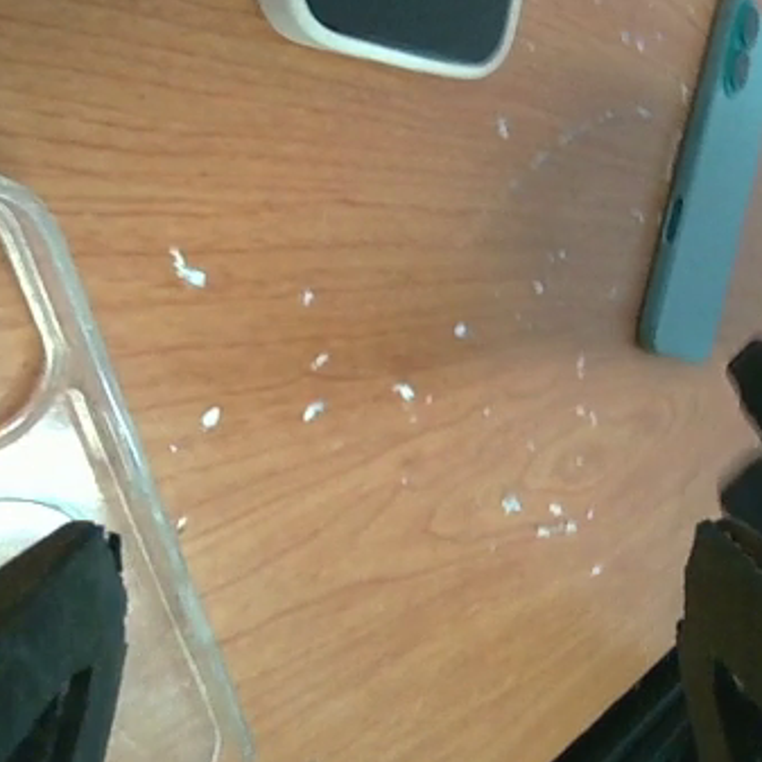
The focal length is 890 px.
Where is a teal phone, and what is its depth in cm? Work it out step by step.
Position in the image: (715, 175)
Edges: (670, 356), (757, 7)
Span in the image = √((757 - 670)² + (356 - 7)²) = 360 px
Physical span ≈ 14.1 cm
Distance from the camera = focal length · physical span / span in the image = 890 · 14.1 / 360 = 34.9 cm
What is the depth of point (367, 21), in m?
0.172
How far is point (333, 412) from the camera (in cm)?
20.5
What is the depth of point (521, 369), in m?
0.271
